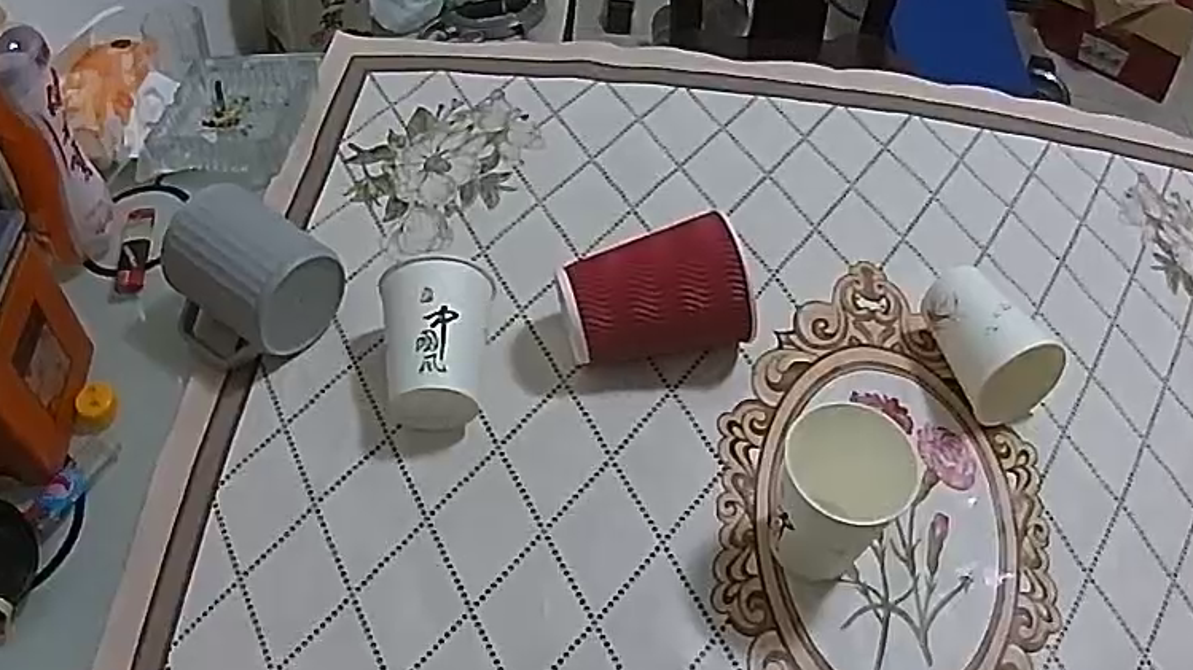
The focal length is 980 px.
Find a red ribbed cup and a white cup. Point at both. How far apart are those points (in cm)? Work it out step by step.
Red ribbed cup: pixel (653, 309), depth ≈ 57.7 cm
White cup: pixel (991, 341), depth ≈ 55.3 cm
Gap across the image ≈ 21.4 cm
Depth gap = 57.7 - 55.3 = 2.4 cm
Total distance = sqrt(gap across the image^2 + depth gap^2) = sqrt(21.4^2 + 2.4^2) = 21.5 cm
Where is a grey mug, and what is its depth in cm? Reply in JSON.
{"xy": [250, 293], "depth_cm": 58.6}
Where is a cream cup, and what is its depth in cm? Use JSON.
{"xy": [844, 487], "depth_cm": 47.3}
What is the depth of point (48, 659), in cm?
53.0
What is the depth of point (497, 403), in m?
0.61
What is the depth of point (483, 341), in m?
0.59
